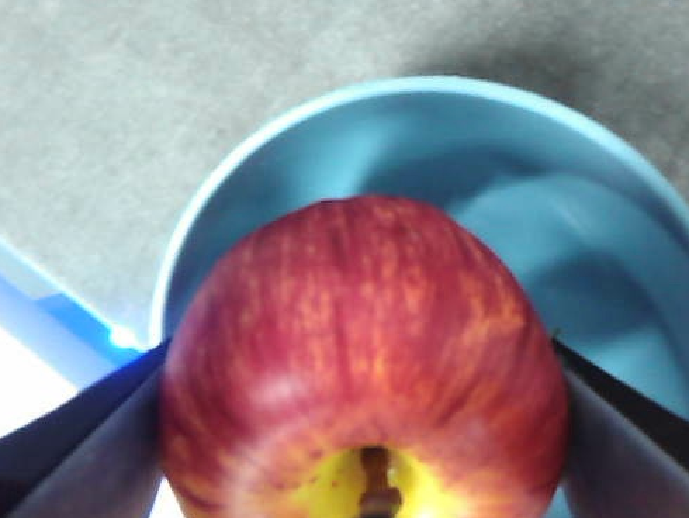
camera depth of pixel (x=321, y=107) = 4.8 inches.
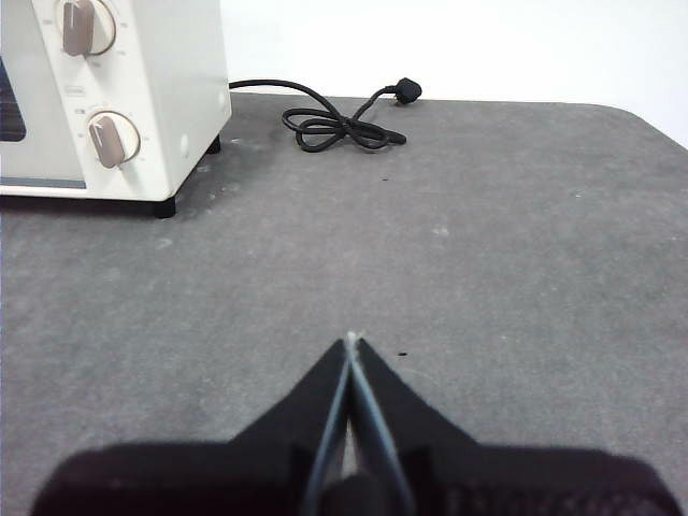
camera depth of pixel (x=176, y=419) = 9.7 inches.
